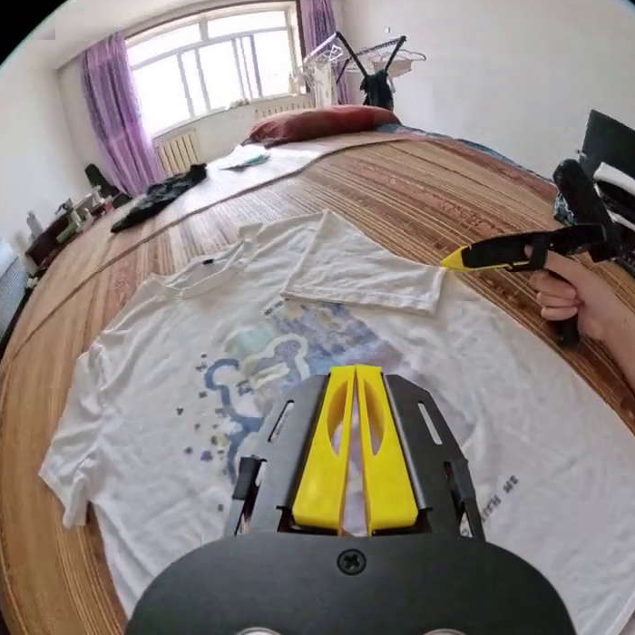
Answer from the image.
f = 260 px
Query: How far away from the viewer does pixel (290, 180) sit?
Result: The estimated depth of pixel (290, 180) from the camera is 28.9 inches.
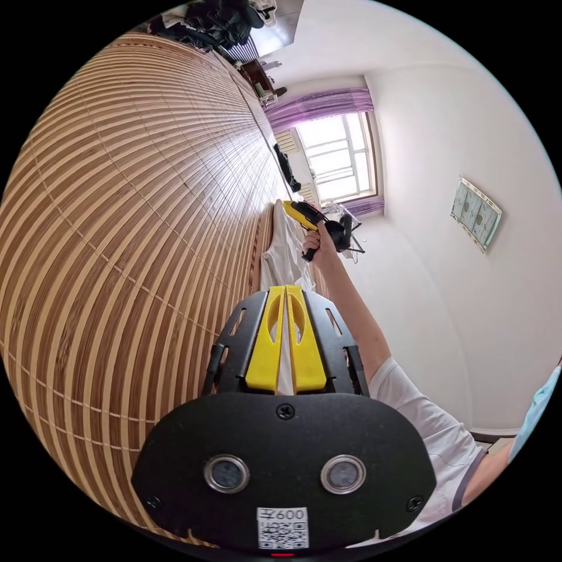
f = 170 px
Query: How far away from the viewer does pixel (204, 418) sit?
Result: The estimated depth of pixel (204, 418) from the camera is 1.7 inches.
